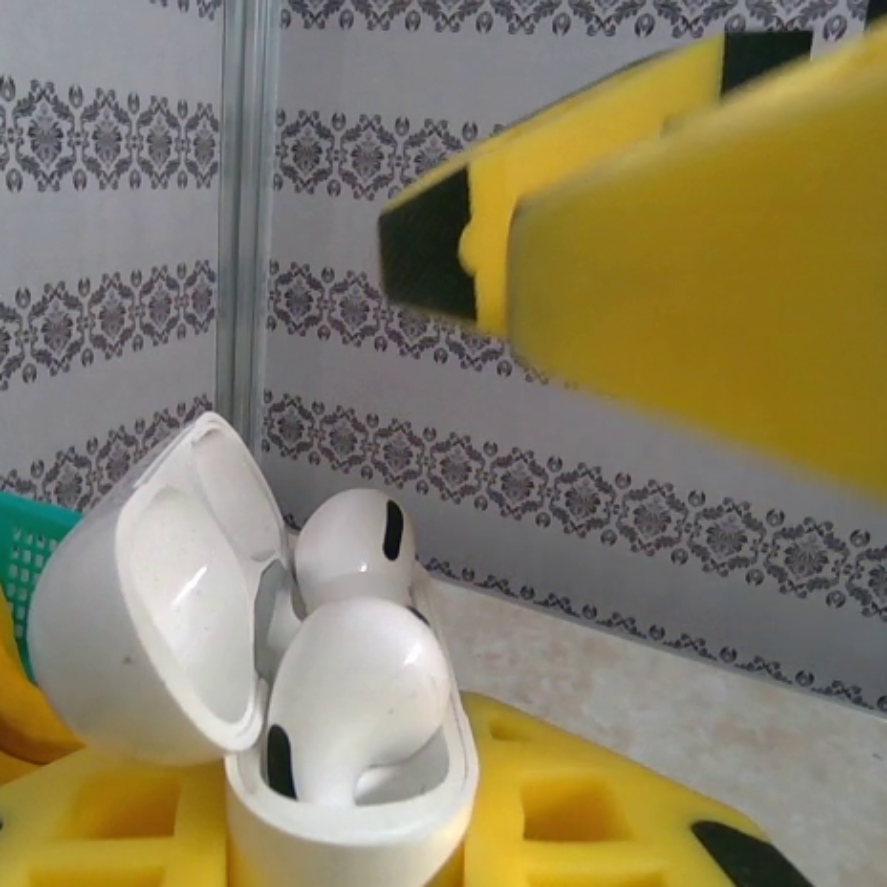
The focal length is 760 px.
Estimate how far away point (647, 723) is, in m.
0.511
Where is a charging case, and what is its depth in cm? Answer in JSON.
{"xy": [117, 606], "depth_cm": 5.1}
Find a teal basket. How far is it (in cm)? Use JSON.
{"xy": [16, 530], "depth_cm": 50.7}
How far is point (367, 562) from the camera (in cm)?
8.7
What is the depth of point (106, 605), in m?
0.052
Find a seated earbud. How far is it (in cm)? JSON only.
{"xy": [360, 698], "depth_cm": 6.0}
